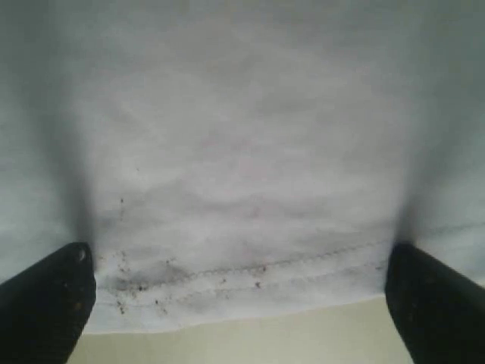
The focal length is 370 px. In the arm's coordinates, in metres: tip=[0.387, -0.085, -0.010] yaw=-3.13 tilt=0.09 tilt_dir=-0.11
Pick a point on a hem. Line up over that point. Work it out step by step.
Hem: at (228, 281)
Spot straight below the gripper: (240, 260)
Gap right in the picture ≈ -0.004 m
Gap up in the picture ≈ -0.009 m
Picture right, in the arm's axes = (cos(yaw), sin(yaw)) = (cos(-3.13), sin(-3.13)) = (-1.000, -0.012)
Picture up, in the arm's axes = (-sin(yaw), cos(yaw)) = (0.012, -1.000)
Move = gap right × picture right + gap up × picture up = -0.004 × (-1.000, -0.012) + (-0.009) × (0.012, -1.000) = (0.004, 0.009) m
Target = tip + move = (0.387, -0.085) + (0.004, 0.009) = (0.391, -0.076) m
Distance to move = √(0.004² + 0.009²) = 0.010 m
Lined up to begin with (within 0.02 m)? 0.010 < 0.02, so yes
